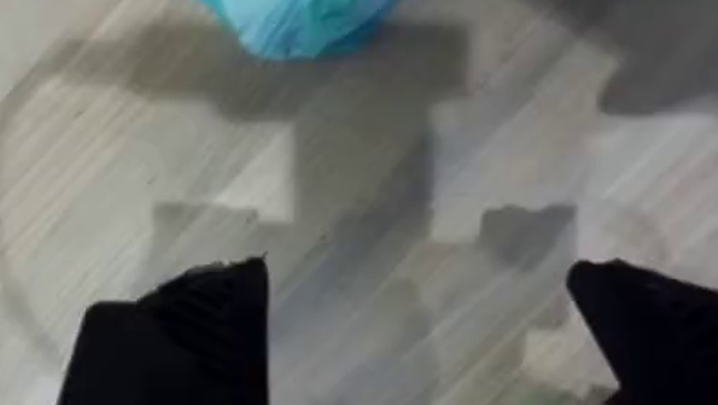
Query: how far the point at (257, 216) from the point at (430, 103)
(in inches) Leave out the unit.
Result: 3.4
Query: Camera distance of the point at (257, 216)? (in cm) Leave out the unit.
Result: 28.2
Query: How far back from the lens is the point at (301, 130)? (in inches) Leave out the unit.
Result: 11.0
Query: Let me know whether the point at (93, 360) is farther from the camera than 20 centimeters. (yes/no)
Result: no
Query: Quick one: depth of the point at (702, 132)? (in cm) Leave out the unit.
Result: 31.0
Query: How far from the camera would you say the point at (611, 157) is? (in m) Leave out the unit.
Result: 0.305
